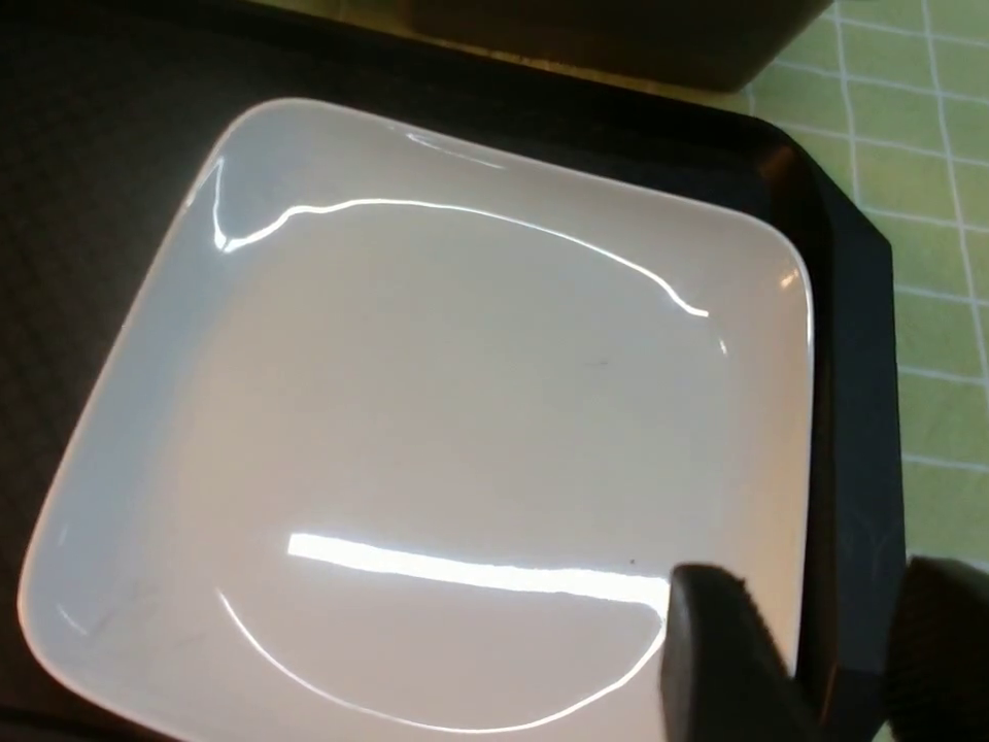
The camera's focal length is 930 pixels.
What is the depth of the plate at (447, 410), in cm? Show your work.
Real size ≈ 24.6 cm
Edge pixels: (99, 379), (803, 566)
Size in the image = √((803 − 99)² + (566 − 379)²) = 728 px
Depth = focal length × real size ÷ size in the image = 930 × 24.6 ÷ 728 = 31.4 cm
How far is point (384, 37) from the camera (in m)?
0.404
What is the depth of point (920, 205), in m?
0.420
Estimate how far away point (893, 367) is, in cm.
33.9
